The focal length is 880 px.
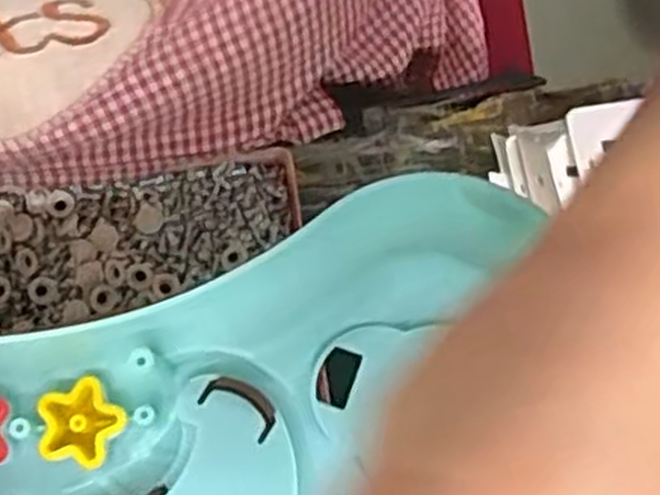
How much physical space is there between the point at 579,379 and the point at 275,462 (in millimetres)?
117

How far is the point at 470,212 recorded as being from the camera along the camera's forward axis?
246 mm

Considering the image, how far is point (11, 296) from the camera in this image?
31.0cm

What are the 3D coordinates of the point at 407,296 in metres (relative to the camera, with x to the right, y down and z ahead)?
(0.022, 0.014, 0.258)

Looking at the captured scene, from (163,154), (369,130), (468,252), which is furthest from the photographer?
(369,130)

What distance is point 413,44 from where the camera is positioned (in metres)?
0.371

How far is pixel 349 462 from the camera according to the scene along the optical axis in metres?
0.255

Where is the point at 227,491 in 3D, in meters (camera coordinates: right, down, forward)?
(-0.029, 0.070, 0.250)

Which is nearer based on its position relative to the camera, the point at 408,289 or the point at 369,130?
the point at 408,289

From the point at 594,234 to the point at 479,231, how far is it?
0.066 m

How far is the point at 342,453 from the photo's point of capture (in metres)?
0.255

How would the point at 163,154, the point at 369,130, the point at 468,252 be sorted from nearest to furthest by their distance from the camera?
the point at 468,252 → the point at 163,154 → the point at 369,130

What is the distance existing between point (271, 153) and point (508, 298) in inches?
6.13

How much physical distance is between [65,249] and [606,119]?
0.201m

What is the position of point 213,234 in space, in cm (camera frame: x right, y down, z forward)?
(-4.2, -0.5, 31.4)

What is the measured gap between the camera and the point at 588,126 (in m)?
0.325

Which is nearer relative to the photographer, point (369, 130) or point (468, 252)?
point (468, 252)

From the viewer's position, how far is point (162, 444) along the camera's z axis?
10.52 inches

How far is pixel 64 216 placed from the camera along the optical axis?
311 mm

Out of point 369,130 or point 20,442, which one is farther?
point 369,130

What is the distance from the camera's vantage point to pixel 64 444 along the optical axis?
0.264m
